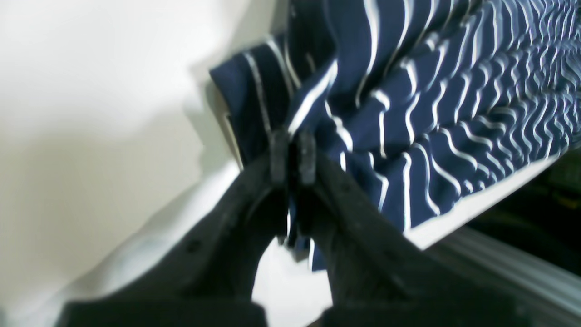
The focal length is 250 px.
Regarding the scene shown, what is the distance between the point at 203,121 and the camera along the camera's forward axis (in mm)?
135

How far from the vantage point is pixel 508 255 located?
353mm

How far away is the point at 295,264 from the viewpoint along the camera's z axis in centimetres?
18.3

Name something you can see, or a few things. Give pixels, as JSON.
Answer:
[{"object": "t-shirt", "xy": [409, 114]}]

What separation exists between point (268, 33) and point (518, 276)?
0.429 meters

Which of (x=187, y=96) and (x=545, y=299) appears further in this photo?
(x=545, y=299)

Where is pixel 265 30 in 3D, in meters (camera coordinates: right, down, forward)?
(-0.016, -0.075, 0.137)

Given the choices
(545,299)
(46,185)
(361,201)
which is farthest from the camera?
(545,299)

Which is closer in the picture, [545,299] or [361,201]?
[361,201]

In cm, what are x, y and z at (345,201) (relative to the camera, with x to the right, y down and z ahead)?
(1.5, 1.1, 7.6)

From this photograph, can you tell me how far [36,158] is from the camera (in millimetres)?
109

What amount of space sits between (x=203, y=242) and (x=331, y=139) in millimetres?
92

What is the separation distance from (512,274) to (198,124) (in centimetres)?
43.3

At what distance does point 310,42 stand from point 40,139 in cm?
13.3

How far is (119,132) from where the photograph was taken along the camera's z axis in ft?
0.395

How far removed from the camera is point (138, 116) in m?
0.122

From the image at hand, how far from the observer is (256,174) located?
89 mm

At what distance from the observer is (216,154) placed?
14.2 cm
